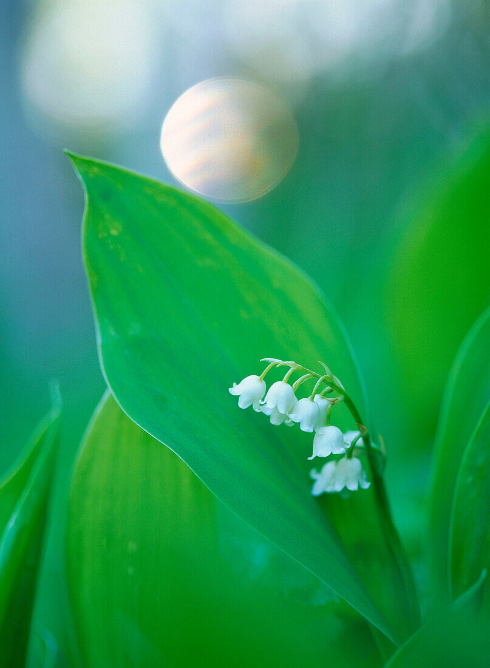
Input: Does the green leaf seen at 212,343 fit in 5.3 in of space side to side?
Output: Yes.
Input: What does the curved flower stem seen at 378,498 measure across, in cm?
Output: 0.3 cm.
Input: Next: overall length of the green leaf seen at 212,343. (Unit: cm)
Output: 14.9 cm.
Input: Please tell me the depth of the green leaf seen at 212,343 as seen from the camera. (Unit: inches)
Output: 6.6 in.
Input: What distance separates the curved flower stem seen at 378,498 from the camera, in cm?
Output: 16.4 cm.
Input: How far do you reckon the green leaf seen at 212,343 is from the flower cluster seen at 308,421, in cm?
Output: 3.3 cm.
